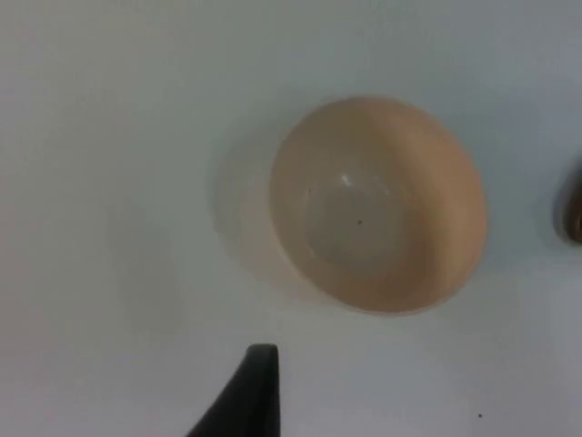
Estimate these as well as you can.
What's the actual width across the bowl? 0.152 m
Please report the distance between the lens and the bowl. 0.429 m
